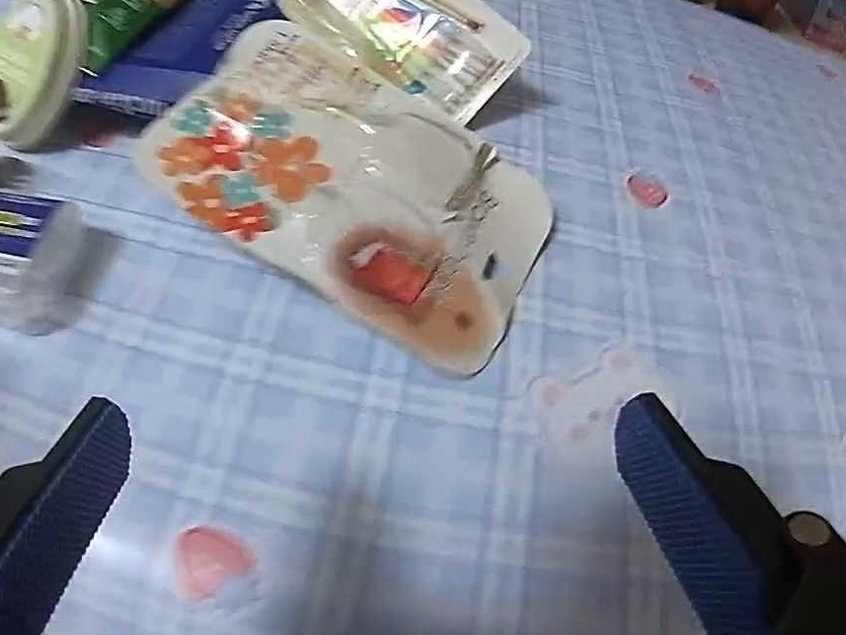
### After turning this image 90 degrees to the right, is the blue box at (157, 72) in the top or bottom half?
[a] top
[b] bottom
a

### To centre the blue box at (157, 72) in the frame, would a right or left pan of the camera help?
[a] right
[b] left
b

